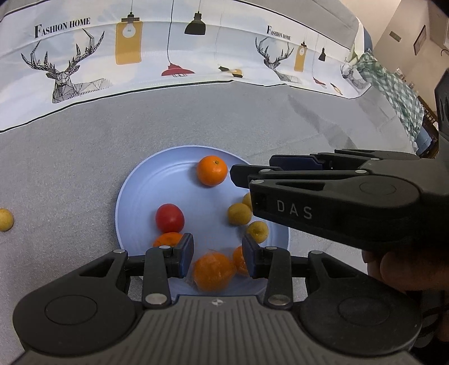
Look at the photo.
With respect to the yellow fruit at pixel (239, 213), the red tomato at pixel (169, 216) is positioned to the left in the frame.
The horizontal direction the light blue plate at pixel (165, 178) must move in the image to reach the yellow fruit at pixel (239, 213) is right.
